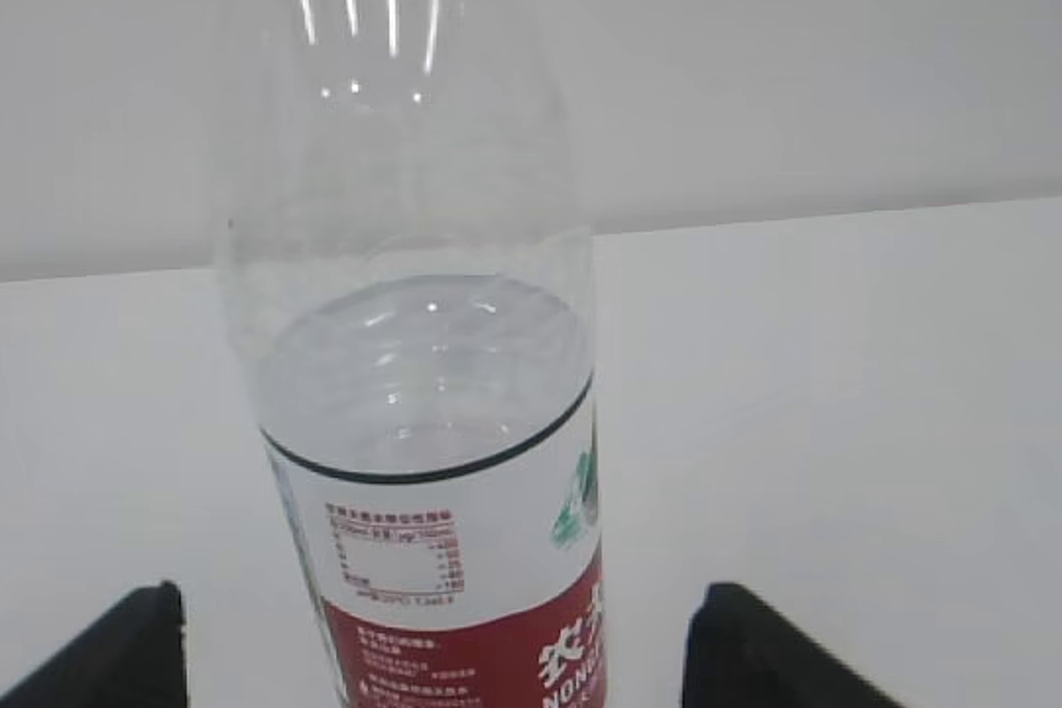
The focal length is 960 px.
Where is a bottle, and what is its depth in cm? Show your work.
Pixel: (453, 646)
Opposite edges: (262, 428), (592, 417)
Apparent size = sqrt((592 - 262)**2 + (428 - 417)**2) = 330 px
Real size ~ 5.7 cm
Depth = focal length * real size / apparent size = 960 * 5.7 / 330 = 16.6 cm
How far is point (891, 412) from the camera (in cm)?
34.3
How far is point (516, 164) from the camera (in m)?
0.459
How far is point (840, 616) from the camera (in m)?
0.275
